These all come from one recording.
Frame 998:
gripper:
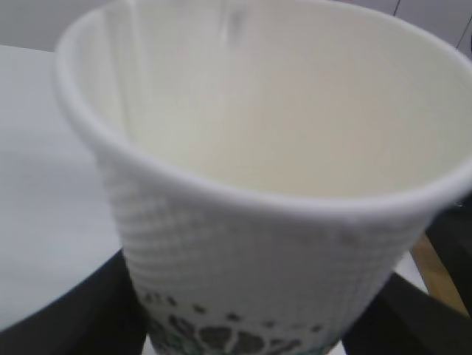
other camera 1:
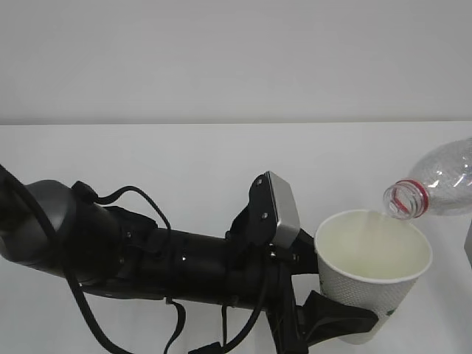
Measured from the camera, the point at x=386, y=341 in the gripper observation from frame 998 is 73mm away.
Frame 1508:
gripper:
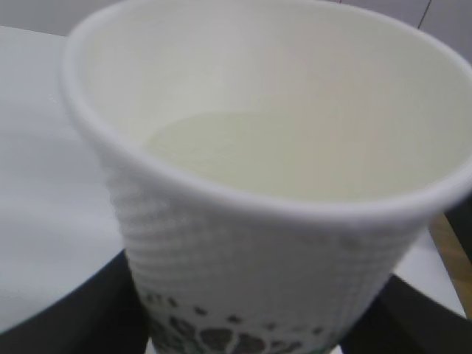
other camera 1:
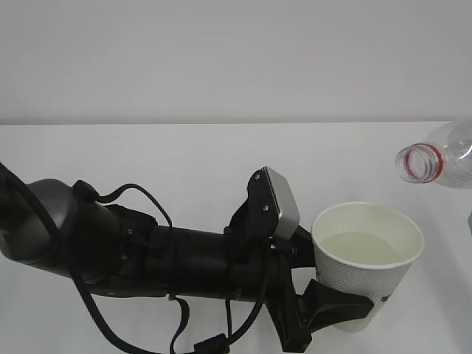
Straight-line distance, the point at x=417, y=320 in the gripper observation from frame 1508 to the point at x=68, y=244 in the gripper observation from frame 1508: 184mm.
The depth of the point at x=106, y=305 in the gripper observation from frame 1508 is 72mm.
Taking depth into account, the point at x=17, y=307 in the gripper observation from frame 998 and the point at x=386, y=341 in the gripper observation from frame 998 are 190mm apart.
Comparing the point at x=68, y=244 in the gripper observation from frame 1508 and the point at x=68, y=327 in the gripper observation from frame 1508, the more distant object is the point at x=68, y=244 in the gripper observation from frame 1508.
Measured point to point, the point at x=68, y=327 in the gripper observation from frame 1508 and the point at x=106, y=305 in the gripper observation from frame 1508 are 8mm apart.
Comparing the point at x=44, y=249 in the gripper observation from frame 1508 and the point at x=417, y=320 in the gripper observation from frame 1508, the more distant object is the point at x=44, y=249 in the gripper observation from frame 1508.
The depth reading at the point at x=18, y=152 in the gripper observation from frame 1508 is 244mm.
